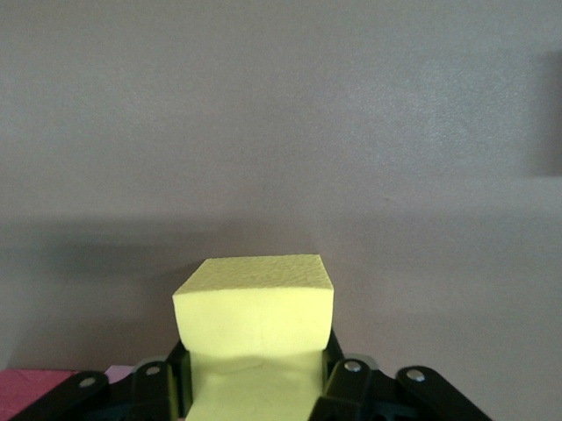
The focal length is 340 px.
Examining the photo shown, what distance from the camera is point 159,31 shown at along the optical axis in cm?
17.0

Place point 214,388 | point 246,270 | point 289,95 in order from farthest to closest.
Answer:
point 289,95 → point 246,270 → point 214,388

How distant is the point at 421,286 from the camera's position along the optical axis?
18.3cm

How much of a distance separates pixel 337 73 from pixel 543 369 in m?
0.20

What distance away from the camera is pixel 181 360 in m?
0.12

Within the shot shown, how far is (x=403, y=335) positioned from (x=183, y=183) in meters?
0.14

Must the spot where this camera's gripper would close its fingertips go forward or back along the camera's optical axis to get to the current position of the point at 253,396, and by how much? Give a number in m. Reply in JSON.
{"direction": "back", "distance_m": 0.042}

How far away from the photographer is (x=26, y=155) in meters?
0.18

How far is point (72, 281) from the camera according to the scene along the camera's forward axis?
0.606 feet

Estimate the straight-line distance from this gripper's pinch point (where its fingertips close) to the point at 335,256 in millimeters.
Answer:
56

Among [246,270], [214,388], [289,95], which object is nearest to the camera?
[214,388]

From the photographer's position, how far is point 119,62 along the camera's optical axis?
0.17 meters

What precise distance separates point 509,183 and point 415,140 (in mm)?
55

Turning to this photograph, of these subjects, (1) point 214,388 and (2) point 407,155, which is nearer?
(1) point 214,388

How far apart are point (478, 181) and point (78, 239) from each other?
0.21 m

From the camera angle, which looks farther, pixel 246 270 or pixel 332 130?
pixel 332 130

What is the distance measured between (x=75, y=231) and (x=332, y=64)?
0.16 m

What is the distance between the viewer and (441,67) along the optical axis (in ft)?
0.56

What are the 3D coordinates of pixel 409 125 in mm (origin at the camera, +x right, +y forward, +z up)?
(65, 174, 44)

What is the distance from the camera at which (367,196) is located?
0.585 ft

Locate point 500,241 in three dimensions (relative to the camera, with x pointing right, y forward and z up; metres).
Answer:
(0.117, 0.180, -0.016)

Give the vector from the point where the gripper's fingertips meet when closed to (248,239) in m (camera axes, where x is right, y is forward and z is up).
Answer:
(-0.007, 0.016, 0.045)

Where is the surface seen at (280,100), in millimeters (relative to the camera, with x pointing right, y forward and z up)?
(-1, 172, 57)

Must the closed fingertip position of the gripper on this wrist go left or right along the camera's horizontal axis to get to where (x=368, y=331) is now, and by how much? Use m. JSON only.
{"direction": "right", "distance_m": 0.058}

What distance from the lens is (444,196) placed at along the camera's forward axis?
7.01 inches

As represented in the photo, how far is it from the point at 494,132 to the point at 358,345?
5.27 inches

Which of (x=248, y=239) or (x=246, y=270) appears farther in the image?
(x=248, y=239)
